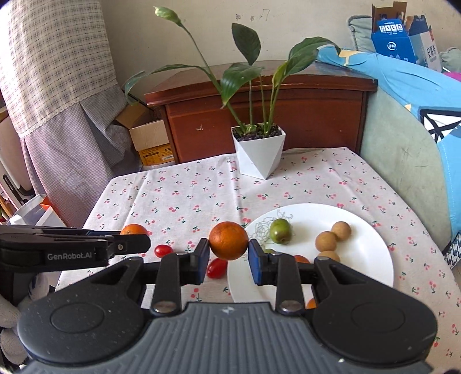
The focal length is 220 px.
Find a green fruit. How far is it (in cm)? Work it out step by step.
Location: (281, 231)
Opposite edges: (280, 218), (280, 244)
Span in the image = 244 - 218 = 26 px
Real span ~ 3.2 cm
Depth = focal length * real span / span in the image = 220 * 3.2 / 26 = 27.1 cm
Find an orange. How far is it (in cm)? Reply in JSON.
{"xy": [228, 238], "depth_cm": 13.6}
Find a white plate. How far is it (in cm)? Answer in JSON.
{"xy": [364, 252], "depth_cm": 22.8}
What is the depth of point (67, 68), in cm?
35.9
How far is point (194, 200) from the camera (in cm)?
37.3
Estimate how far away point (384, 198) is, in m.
0.300
